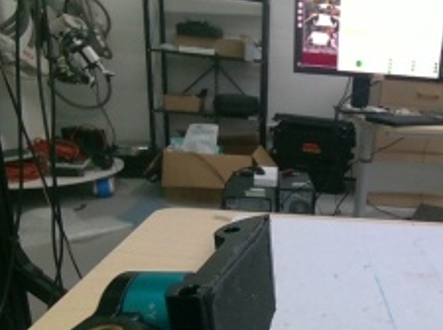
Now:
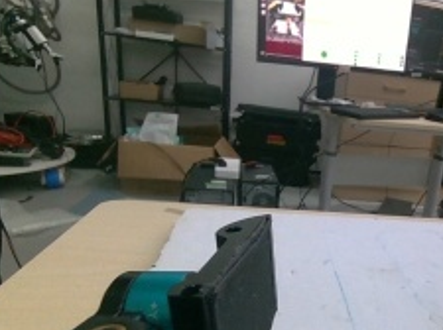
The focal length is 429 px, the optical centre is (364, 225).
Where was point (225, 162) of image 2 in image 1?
[263, 170]
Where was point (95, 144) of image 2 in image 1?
[141, 155]
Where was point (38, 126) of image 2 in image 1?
[91, 139]
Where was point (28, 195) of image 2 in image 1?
[82, 203]
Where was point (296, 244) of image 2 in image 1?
[337, 250]
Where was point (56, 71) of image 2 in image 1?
[107, 87]
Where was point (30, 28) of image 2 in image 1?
[85, 48]
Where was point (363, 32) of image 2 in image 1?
[397, 40]
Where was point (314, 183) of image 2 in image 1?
[349, 190]
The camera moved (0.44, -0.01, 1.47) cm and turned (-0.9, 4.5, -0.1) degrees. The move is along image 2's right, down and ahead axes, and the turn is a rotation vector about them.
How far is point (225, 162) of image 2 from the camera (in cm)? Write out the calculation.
In image 1: (263, 170)
Lens distortion: small
With the camera's turn undone = (263, 170) rotated by (0.9, -4.5, 0.1) degrees = (227, 162)
Shift in x = 227 - 225 = 2 px, too small to triangulate
Depth ≈ 167.5 cm
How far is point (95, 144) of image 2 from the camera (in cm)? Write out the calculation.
In image 1: (141, 155)
Lens distortion: small
With the camera's turn undone = (141, 155) rotated by (0.9, -4.5, 0.1) degrees = (96, 144)
Shift in x = 96 - 95 = 1 px, too small to triangulate
Depth ≈ 266.7 cm
